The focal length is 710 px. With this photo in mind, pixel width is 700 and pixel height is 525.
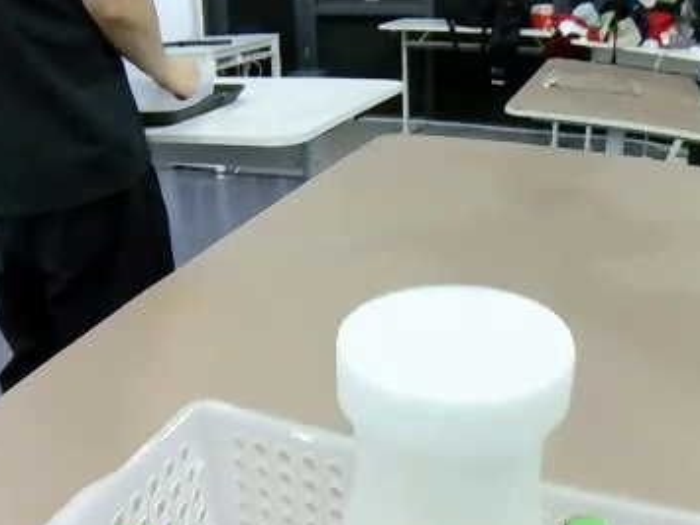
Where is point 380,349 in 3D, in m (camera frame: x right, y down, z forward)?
(0.006, 0.018, 0.144)

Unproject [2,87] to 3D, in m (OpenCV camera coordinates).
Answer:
(-0.483, -0.255, 0.902)

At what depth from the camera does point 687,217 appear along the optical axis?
0.739 m

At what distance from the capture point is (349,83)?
1.537 m

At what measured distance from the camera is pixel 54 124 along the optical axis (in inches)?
36.86

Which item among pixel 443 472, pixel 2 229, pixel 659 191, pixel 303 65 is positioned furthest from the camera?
pixel 303 65

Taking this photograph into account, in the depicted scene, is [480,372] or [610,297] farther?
[610,297]

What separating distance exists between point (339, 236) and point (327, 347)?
216mm

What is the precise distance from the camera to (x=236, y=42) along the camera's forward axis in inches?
154.49

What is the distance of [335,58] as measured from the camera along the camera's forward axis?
489.0 cm

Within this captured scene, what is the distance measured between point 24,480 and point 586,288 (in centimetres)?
44.8

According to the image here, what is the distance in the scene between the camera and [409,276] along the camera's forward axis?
0.602 metres

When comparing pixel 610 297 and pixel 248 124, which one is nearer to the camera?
pixel 610 297

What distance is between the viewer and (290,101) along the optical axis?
1378 mm

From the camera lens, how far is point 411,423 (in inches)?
5.12

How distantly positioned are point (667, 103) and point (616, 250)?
159.7 centimetres

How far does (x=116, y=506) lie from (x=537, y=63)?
410.1 cm

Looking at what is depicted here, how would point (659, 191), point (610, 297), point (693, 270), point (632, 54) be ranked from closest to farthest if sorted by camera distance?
point (610, 297), point (693, 270), point (659, 191), point (632, 54)

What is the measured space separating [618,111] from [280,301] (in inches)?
62.07

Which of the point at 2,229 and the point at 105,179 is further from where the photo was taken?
the point at 2,229

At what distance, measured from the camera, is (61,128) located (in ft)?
3.087

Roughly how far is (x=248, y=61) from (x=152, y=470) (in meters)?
4.091

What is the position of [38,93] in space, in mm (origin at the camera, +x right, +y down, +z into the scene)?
(-429, -242, 908)
